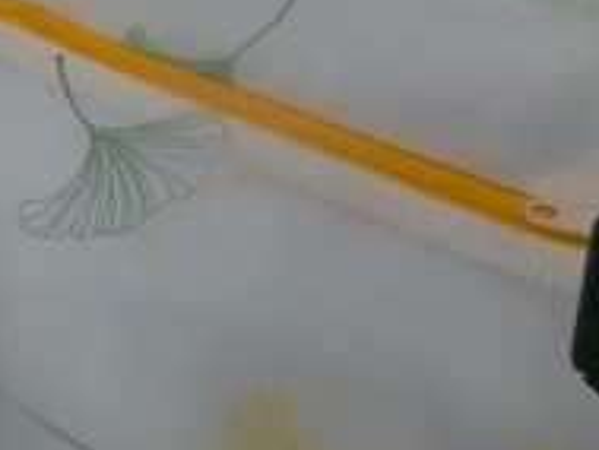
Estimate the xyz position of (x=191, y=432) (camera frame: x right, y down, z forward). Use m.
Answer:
(-0.021, 0.040, 0.132)

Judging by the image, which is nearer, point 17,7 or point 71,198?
point 71,198

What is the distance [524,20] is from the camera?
186 millimetres

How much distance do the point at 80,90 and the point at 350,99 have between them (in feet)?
0.233

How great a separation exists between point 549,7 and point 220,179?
0.100 metres

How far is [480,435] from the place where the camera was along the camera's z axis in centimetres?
13.3

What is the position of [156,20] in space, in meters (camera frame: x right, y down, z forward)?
(-0.041, -0.058, 0.190)

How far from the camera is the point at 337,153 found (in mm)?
165

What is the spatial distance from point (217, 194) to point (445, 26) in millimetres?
78

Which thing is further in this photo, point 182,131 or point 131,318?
point 182,131

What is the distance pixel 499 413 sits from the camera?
0.441 feet

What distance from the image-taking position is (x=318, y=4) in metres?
0.192

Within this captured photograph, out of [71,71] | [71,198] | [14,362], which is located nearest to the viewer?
[14,362]

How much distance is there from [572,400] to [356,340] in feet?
0.132

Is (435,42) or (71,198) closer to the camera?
(71,198)

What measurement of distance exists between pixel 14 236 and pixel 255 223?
0.057 meters

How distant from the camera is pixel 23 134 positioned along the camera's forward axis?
170 millimetres

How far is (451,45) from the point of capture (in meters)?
0.182

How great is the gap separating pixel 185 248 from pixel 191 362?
2.7 cm

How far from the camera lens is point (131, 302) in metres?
0.146

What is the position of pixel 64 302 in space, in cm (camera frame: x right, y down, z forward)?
(-5.1, 1.7, 14.6)

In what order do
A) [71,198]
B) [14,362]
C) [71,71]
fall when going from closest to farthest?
[14,362] < [71,198] < [71,71]

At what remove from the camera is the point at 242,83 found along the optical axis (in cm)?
17.7
